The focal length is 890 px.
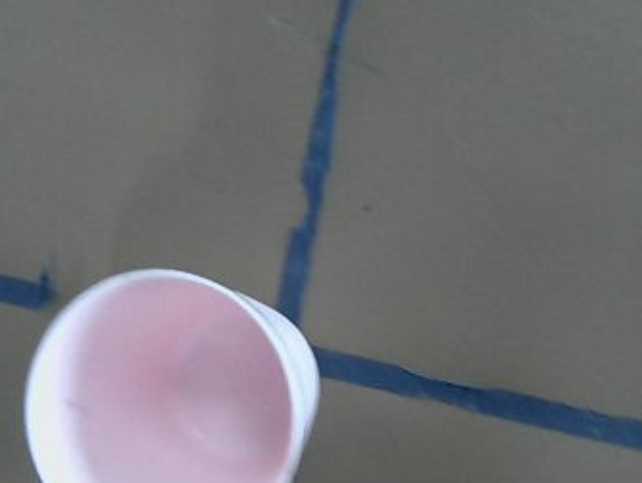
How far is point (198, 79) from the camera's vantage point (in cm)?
33.6

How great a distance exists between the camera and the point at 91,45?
0.34 meters

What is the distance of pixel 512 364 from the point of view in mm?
312

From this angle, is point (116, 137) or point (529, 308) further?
point (116, 137)

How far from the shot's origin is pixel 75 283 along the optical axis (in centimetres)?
33.8

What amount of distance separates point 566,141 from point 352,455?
13.5cm

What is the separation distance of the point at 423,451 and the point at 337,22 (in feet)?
0.52

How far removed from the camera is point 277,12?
33.2 centimetres

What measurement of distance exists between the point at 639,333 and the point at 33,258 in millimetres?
224

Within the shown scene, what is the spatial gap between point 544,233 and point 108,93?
0.17 metres

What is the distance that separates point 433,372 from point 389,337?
0.065ft

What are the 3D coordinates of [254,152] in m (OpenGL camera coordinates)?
(-0.025, 0.033, -0.331)

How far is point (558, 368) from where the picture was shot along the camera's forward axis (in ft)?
1.01

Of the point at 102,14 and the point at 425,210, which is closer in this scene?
the point at 425,210

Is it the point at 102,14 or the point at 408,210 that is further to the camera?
the point at 102,14

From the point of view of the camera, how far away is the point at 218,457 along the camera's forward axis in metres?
0.32

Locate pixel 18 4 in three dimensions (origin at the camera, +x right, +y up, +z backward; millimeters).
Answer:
(-117, 92, -349)

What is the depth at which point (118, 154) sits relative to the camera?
0.34 m

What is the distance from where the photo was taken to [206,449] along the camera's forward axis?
322mm

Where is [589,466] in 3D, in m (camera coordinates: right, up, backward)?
(0.093, -0.078, -0.306)

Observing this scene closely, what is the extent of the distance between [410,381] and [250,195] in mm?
90
